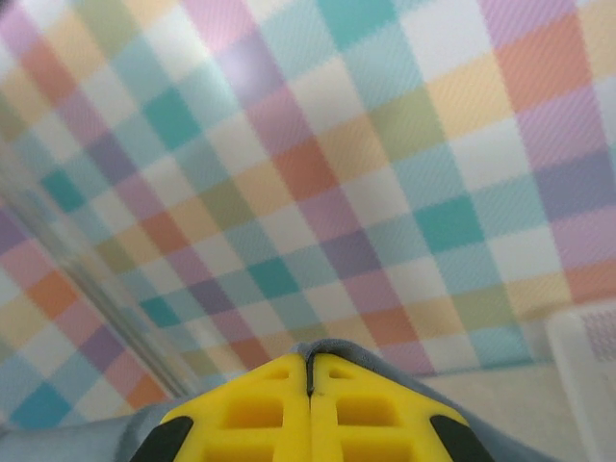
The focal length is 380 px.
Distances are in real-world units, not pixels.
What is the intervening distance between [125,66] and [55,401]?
2.295 ft

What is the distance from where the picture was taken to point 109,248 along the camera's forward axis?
33.84 inches

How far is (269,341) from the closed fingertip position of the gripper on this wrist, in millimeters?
796

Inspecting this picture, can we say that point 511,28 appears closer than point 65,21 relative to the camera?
Yes

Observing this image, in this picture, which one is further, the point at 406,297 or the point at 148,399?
the point at 148,399

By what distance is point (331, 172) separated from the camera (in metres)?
0.611

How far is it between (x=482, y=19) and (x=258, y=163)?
0.374 meters

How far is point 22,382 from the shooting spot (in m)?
0.760

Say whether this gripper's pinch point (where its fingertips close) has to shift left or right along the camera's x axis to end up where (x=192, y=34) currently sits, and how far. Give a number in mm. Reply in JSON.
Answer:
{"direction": "left", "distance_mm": 168}

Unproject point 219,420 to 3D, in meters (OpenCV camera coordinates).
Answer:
(-0.015, 0.033, 0.066)

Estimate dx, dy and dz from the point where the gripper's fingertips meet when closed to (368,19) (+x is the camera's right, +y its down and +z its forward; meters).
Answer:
(0.082, -0.311, 0.395)

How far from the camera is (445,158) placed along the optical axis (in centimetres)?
54.8

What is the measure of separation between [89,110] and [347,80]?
1.565 feet

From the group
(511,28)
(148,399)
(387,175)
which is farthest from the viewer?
(148,399)

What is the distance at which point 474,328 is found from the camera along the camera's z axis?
68.0 centimetres

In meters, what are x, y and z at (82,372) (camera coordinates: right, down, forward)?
(-0.508, 0.323, 0.860)

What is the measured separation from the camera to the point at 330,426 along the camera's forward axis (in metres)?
0.063

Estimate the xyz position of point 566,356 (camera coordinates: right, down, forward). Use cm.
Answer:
(37.3, 17.6, 53.2)

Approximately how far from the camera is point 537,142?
0.504 meters

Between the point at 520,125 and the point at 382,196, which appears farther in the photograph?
the point at 382,196

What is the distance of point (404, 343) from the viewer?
0.742 meters

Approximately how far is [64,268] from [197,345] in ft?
1.206

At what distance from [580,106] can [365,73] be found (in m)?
0.274

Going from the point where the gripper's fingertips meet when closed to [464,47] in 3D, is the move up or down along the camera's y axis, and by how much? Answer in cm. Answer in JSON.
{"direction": "up", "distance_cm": 26.8}

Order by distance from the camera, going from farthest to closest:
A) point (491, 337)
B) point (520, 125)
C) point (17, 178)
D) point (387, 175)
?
1. point (17, 178)
2. point (491, 337)
3. point (387, 175)
4. point (520, 125)

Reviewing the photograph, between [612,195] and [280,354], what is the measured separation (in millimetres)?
679

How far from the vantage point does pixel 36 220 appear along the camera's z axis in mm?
861
